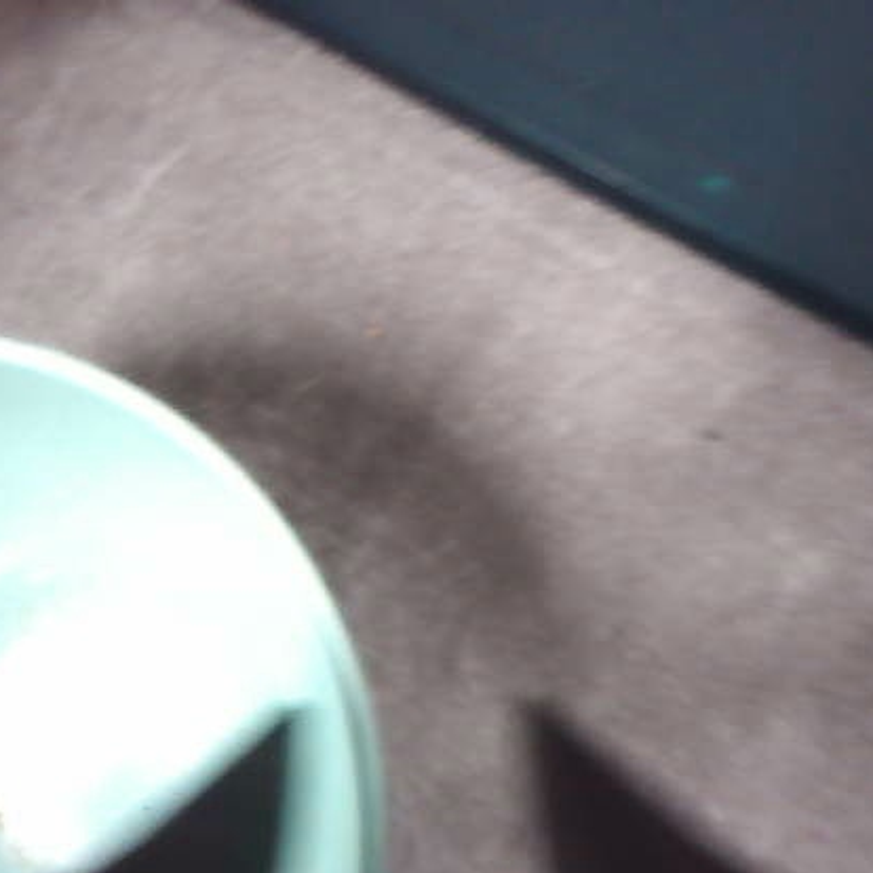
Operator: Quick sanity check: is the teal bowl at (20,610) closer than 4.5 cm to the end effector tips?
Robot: no
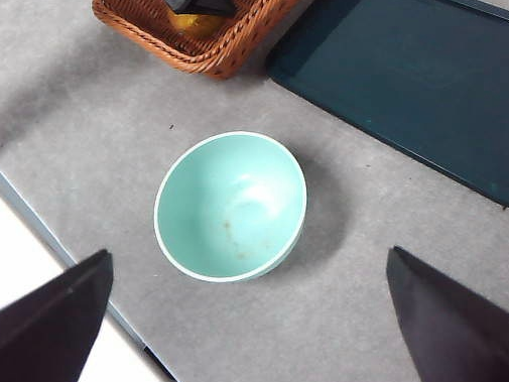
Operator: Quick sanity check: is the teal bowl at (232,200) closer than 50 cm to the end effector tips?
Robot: yes
